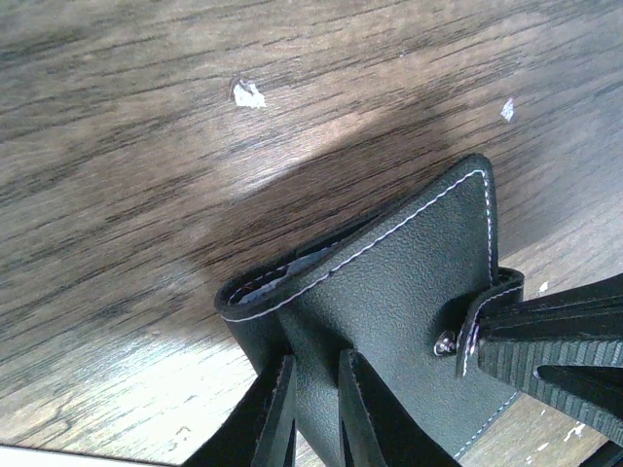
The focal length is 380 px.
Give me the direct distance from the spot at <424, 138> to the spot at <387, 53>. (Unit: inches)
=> About 1.0 inches.
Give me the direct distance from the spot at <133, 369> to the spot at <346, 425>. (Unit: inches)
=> About 2.0 inches.
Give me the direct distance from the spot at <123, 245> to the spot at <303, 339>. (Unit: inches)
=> About 1.7 inches.
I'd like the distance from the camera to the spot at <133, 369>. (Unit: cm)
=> Estimated at 9.0 centimeters.
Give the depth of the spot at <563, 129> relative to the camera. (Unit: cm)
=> It's roughly 12.2 centimeters from the lens.
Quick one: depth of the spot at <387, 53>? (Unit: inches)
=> 3.4 inches, roughly.
